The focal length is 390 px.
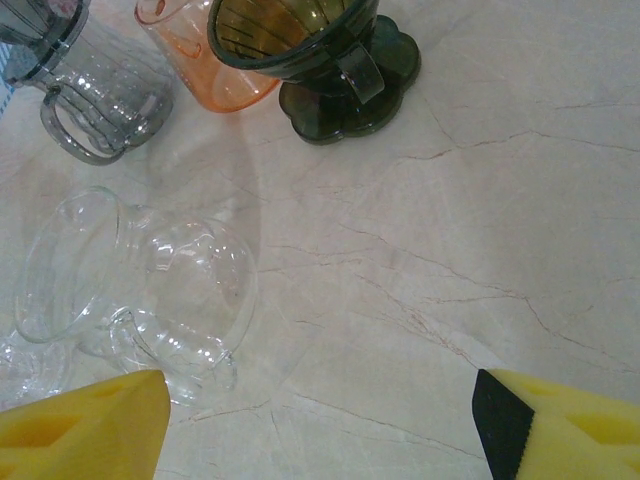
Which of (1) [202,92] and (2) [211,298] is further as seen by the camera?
(1) [202,92]

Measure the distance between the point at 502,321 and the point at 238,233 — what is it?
0.170m

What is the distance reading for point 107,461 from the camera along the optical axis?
0.068 m

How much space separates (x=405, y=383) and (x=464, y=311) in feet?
0.143

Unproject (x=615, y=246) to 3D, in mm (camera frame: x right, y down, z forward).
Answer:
(126, 2, 163)

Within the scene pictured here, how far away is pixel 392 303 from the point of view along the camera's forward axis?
20.0 cm

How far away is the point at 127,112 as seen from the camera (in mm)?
328

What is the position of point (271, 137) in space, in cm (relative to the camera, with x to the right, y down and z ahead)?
(-3.2, -7.6, 28.7)

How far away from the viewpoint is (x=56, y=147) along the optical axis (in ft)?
1.495

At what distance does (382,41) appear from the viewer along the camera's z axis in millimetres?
251

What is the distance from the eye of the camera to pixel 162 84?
0.338 m

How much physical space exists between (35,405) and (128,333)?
231 millimetres

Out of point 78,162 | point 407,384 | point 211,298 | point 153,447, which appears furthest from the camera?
point 78,162

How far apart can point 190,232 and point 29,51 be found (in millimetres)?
175

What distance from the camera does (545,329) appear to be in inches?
6.49

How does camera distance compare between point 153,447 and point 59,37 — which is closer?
point 153,447

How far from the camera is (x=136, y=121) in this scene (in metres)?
0.333
